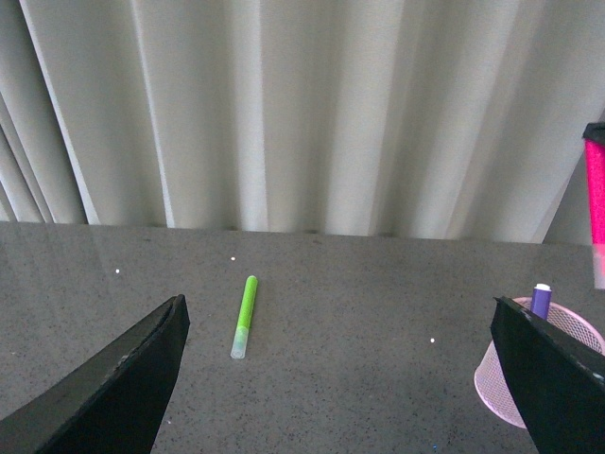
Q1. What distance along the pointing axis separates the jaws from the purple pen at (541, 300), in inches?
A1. 8.2

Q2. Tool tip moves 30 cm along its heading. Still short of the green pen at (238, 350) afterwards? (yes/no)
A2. No

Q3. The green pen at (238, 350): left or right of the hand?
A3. left

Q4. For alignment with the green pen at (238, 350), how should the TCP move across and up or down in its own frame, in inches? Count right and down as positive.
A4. (-3.2, 10.4)

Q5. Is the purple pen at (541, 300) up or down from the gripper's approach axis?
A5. down

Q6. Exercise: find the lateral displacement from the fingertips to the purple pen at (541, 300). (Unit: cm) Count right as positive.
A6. 22.8

